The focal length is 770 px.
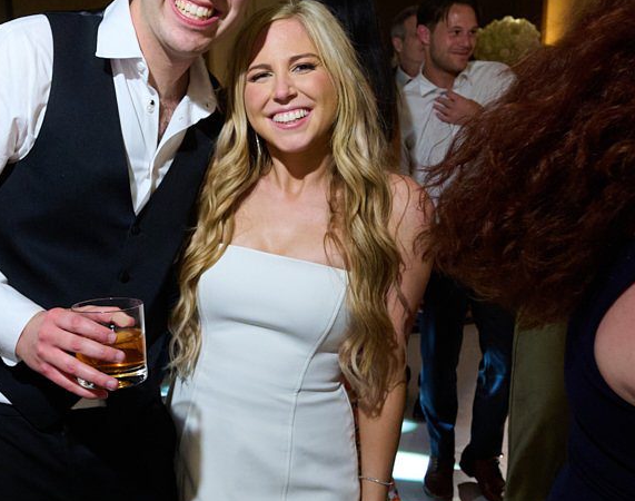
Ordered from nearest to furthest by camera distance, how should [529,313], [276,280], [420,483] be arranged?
[529,313] → [276,280] → [420,483]

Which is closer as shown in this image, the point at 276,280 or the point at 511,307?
the point at 511,307

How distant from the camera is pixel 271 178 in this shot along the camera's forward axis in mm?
1563

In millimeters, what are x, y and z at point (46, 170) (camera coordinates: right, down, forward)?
(-451, -131, 1247)

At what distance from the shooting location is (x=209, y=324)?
146 centimetres

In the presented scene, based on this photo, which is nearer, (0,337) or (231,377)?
(0,337)

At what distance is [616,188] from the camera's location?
0.80m

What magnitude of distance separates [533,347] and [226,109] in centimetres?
92

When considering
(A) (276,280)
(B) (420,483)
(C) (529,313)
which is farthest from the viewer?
(B) (420,483)

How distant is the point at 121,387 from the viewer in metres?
1.11

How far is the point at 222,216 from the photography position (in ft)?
4.87

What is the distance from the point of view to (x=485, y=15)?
33.3 feet

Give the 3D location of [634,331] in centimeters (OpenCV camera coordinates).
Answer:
(30, 8, 75)

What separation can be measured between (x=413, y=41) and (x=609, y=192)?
3.38 m

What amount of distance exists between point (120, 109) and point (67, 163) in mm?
135

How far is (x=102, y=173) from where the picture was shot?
126 cm

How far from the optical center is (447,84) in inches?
131

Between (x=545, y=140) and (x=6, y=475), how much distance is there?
102 cm

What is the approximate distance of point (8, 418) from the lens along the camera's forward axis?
1.28m

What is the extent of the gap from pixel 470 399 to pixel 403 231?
2.58 m

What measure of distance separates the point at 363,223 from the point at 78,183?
0.54 metres

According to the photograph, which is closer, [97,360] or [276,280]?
[97,360]

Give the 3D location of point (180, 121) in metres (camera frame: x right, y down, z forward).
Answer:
(-0.25, -0.23, 1.41)
